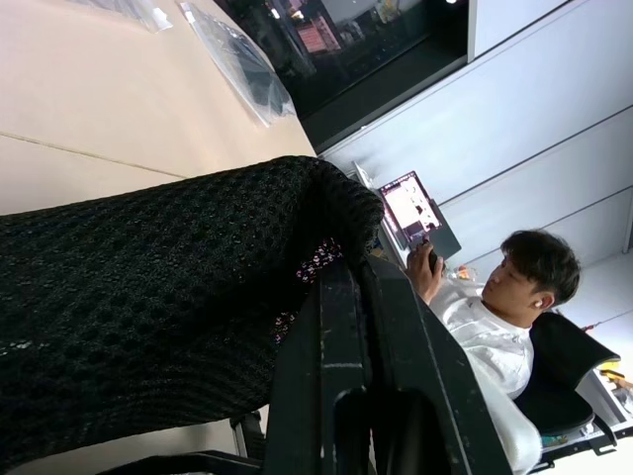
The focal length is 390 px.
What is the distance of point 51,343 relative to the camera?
0.229 ft

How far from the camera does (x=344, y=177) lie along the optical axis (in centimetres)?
10.4

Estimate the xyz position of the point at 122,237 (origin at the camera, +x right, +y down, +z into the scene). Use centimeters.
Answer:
(-4.2, 0.0, 8.3)

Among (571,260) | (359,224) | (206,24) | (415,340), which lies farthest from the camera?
(571,260)

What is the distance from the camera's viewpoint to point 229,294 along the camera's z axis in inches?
3.47

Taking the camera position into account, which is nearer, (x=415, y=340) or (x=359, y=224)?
(x=415, y=340)

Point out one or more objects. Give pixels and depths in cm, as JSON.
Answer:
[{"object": "seated person", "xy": [485, 317], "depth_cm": 103.4}]

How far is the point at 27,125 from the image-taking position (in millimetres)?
185

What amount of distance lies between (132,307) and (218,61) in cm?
50.0

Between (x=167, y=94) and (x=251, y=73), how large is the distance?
0.275m

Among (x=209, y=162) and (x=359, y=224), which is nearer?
(x=359, y=224)

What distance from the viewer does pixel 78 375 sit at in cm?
7.2

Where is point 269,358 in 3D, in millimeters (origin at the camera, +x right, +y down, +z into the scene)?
(-14, 33, 108)

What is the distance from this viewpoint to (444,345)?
0.209 feet

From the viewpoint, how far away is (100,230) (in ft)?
0.274

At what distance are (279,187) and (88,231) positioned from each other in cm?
4.4

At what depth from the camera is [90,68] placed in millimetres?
253

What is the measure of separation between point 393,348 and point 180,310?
0.045 m
